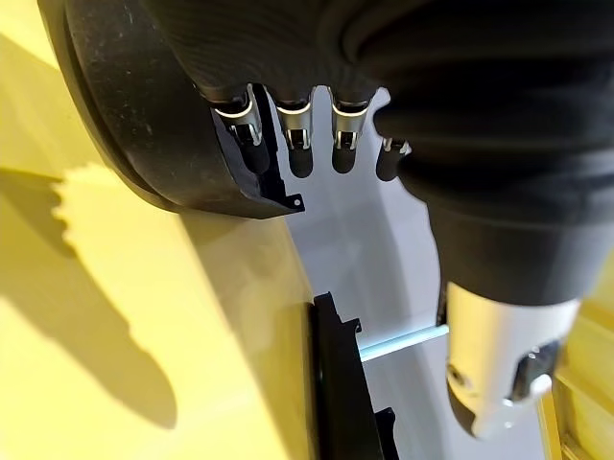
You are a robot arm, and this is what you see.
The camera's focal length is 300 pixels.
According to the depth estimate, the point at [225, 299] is 0.19 metres from the camera.
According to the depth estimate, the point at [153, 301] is 0.14 metres from the camera.
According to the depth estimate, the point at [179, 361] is 0.14 metres from the camera.
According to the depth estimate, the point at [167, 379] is 0.13 metres from the camera.
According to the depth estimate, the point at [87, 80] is 0.14 metres from the camera.
